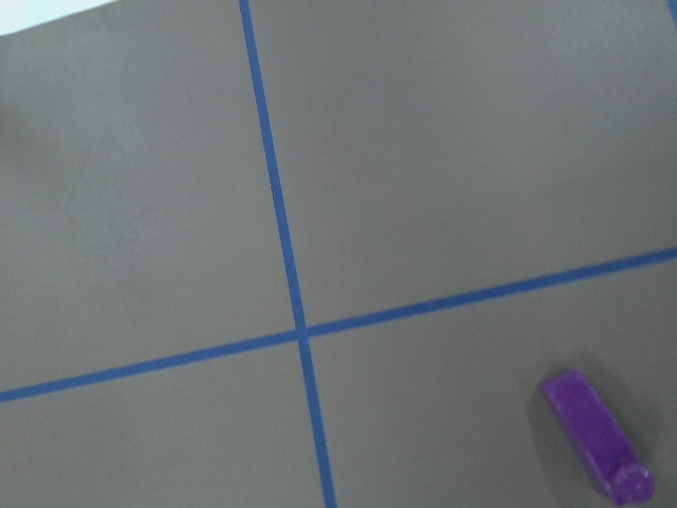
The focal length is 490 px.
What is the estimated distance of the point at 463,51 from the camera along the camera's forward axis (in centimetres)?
47.7

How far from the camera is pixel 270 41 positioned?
507mm

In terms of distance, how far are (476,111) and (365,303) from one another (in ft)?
0.685

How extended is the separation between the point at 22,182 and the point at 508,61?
1.667 ft

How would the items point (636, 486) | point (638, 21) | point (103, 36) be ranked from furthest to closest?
point (103, 36) → point (638, 21) → point (636, 486)

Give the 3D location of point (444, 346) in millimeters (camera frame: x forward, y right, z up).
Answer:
(431, 92, -78)

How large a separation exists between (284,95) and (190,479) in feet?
1.223

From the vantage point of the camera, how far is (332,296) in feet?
1.482

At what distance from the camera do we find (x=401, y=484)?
41.5 centimetres

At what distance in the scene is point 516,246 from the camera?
1.436 feet

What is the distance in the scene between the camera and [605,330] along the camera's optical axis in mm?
416

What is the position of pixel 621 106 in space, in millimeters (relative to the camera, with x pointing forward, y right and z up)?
(448, 258, 137)

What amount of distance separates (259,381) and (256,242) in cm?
12.9

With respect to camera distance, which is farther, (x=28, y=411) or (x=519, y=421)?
(x=28, y=411)

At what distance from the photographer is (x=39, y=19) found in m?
0.552

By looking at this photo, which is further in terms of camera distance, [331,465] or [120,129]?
[120,129]

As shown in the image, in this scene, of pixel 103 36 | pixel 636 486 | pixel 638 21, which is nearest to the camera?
pixel 636 486

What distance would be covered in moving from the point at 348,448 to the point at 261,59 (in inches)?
15.19

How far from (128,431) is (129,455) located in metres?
0.021

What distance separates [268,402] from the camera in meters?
0.441

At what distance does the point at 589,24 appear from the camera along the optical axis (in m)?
0.465

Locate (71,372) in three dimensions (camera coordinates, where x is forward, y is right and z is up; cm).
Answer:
(47.1, -25.7, -11.0)

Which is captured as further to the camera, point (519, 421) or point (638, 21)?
point (638, 21)
